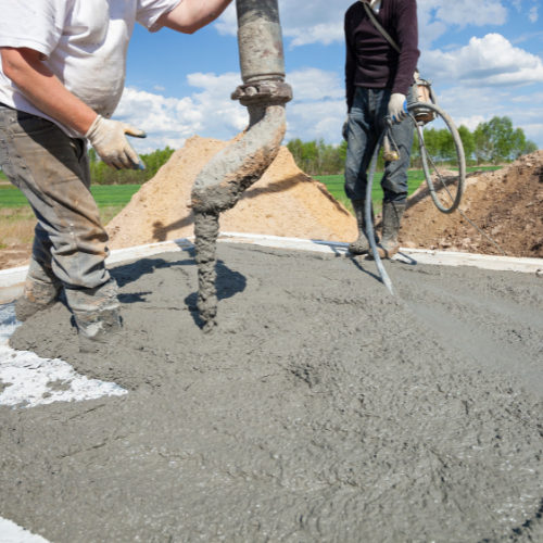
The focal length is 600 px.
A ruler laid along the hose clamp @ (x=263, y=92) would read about 0.7 feet.
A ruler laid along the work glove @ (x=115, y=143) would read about 0.7 feet.
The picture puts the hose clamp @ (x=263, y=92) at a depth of 6.9 feet.
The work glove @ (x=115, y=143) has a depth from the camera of 6.5 feet.
